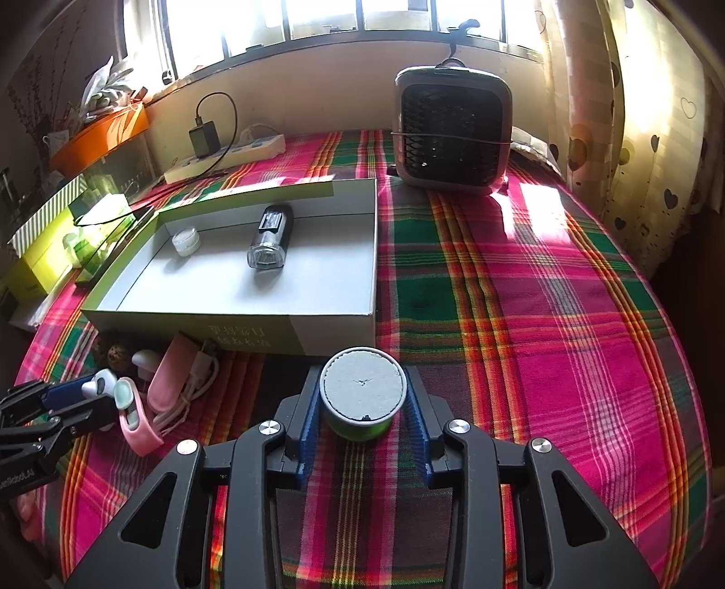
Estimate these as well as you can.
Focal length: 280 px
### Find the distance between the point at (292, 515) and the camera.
9.5 centimetres from the camera.

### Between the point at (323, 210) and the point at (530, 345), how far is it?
19.7 centimetres

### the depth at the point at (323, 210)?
23.8 centimetres or so.

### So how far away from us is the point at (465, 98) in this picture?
Close to 18.3 centimetres.

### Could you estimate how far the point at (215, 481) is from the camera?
Its depth is about 6.4 centimetres.

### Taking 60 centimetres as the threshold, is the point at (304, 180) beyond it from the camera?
No

